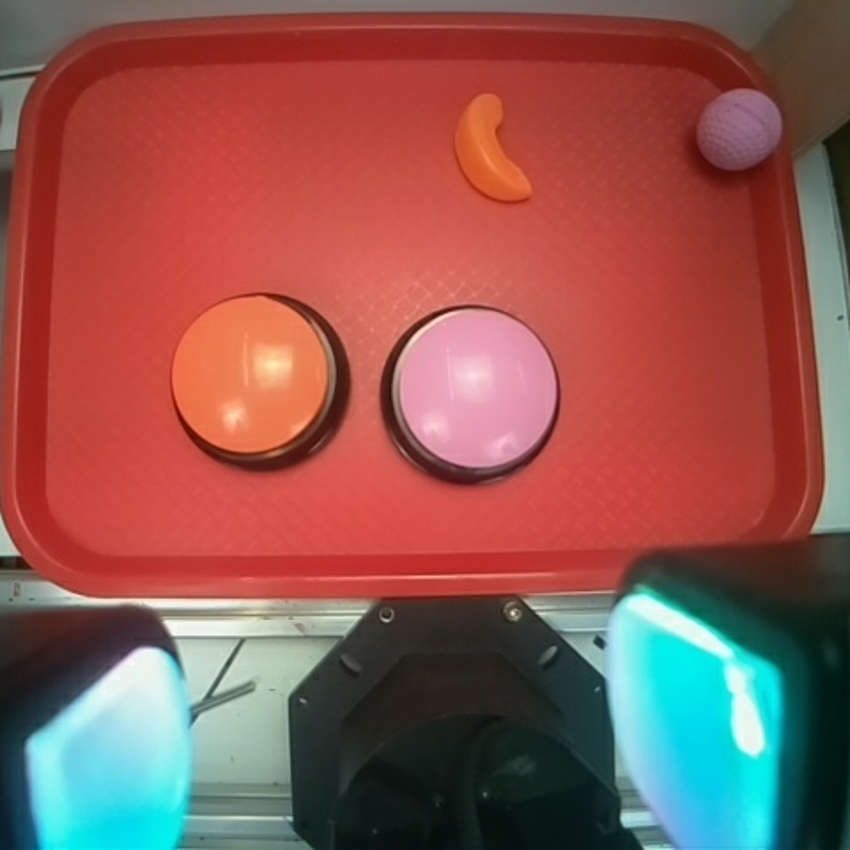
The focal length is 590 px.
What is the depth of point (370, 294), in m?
0.299
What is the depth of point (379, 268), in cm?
30.1
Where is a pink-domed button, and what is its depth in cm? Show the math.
Position in the image: (477, 392)
Opposite edges: (471, 307), (471, 482)
Apparent size = 482 - 307 = 175 px
Physical size: about 7.9 cm
Depth = focal length * physical size / apparent size = 590 * 7.9 / 175 = 26.6 cm
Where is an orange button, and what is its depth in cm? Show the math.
Position in the image: (254, 374)
Opposite edges: (260, 296), (260, 464)
Apparent size = 464 - 296 = 168 px
Physical size: about 7.7 cm
Depth = focal length * physical size / apparent size = 590 * 7.7 / 168 = 27.0 cm
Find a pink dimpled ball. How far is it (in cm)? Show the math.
Position in the image: (739, 126)
Opposite edges: (739, 89), (739, 170)
Apparent size = 170 - 89 = 81 px
Physical size: about 4.0 cm
Depth = focal length * physical size / apparent size = 590 * 4.0 / 81 = 29.1 cm
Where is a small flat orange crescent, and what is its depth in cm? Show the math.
Position in the image: (491, 149)
Opposite edges: (469, 101), (504, 202)
Apparent size = sqrt((504 - 469)^2 + (202 - 101)^2) = 107 px
Physical size: about 5.7 cm
Depth = focal length * physical size / apparent size = 590 * 5.7 / 107 = 31.4 cm
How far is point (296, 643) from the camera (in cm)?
29.6
